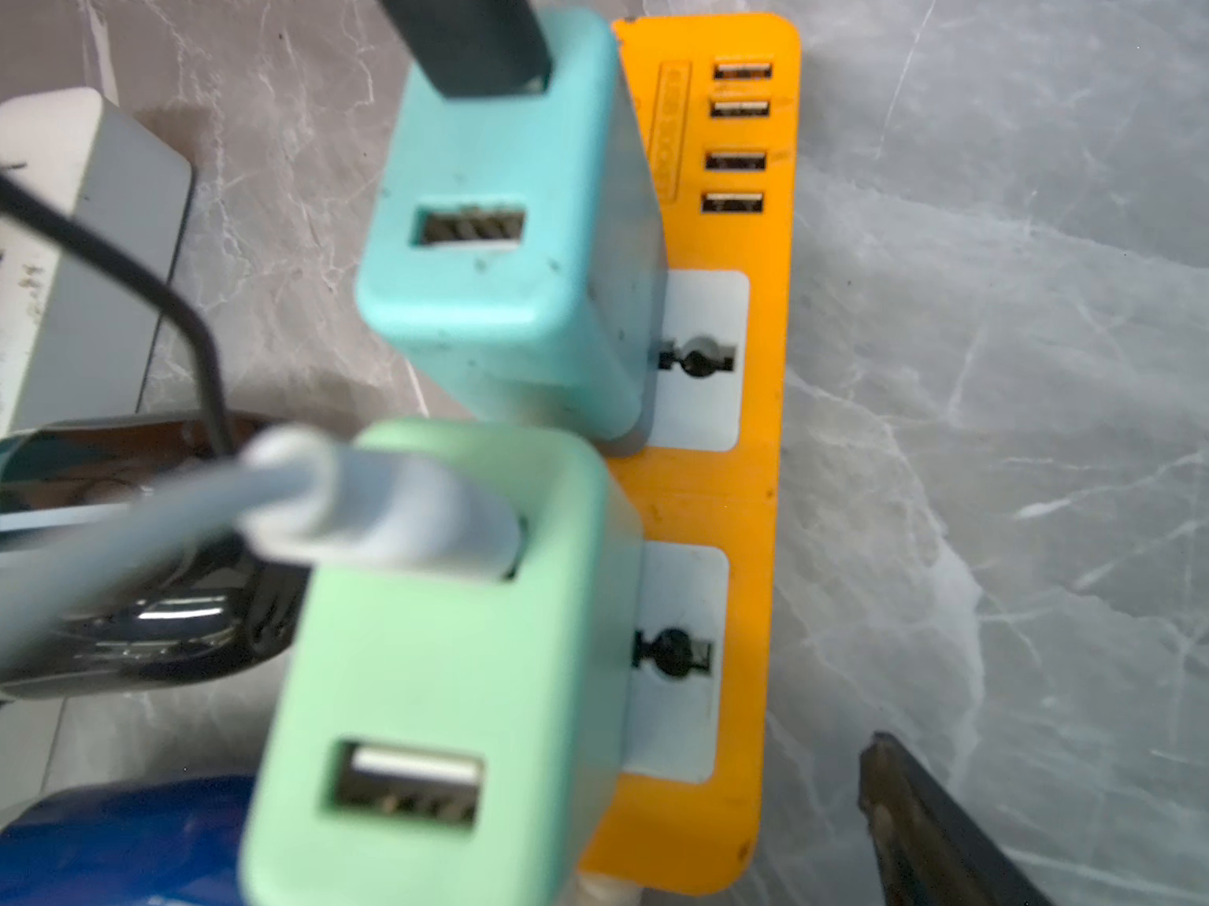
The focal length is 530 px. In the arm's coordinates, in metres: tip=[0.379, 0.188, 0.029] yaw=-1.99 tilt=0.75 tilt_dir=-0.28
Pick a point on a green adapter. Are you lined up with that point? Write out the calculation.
Green adapter: at (443, 759)
Where the gripper would land if lowered vertically: (683, 744)
Error right in the image: about -0.014 m
Error up in the image: about 0.011 m, ignoring height (the point only appears below the landing spot because of the viewpoint)
Image right, in the arm's axes = (cos(yaw), sin(yaw)) = (cos(-1.99), sin(-1.99)) = (-0.407, -0.913)
Image up, in the arm's axes = (-sin(yaw), cos(yaw)) = (0.913, -0.407)
Move = error right * image right + error up * image up = -0.014 * (-0.407, -0.913) + 0.011 * (0.913, -0.407) = (0.016, 0.008) m
New position = tip + move = (0.379, 0.188) + (0.016, 0.008) = (0.395, 0.196) m
Distance to move = sqrt(0.016^2 + 0.008^2) = 0.018 m
Lined up (within 0.02 m)? 0.018 < 0.02, so yes
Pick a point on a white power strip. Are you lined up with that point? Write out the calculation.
White power strip: at (64, 332)
Where the gripper would land if lowered vertically: (683, 744)
Error right in the image: about -0.155 m
Error up in the image: about 0.087 m
Image right, in the arm's axes = (cos(yaw), sin(yaw)) = (cos(-1.99), sin(-1.99)) = (-0.407, -0.913)
Image up, in the arm's axes = (-sin(yaw), cos(yaw)) = (0.913, -0.407)
Move = error right * image right + error up * image up = -0.155 * (-0.407, -0.913) + 0.087 * (0.913, -0.407) = (0.143, 0.106) m
New position = tip + move = (0.379, 0.188) + (0.143, 0.106) = (0.522, 0.294) m
Distance to move = sqrt(0.143^2 + 0.106^2) = 0.178 m
Lined up (within 0.02 m)? 0.178 >= 0.02, so no
